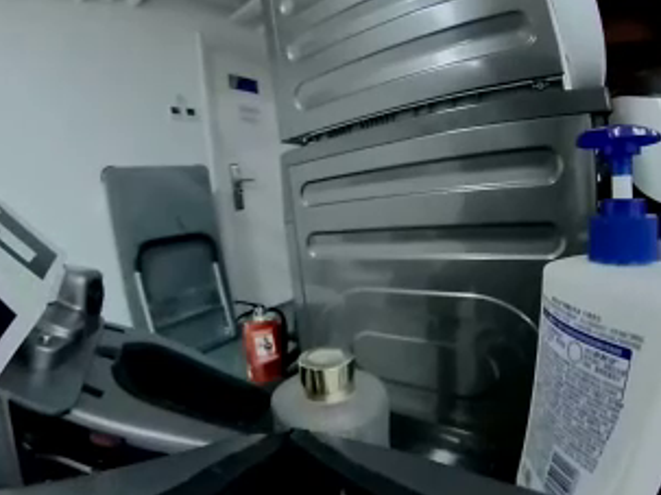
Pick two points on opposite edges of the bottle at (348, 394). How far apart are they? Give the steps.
True size ≈ 5.8 cm
Edge pixels: (282, 383), (387, 401)
Size in pixels = sqrt((387 - 282)^2 + (401 - 383)^2) = 107 px
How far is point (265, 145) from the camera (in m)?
2.438
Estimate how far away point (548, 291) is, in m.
0.134
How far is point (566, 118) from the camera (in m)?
0.294
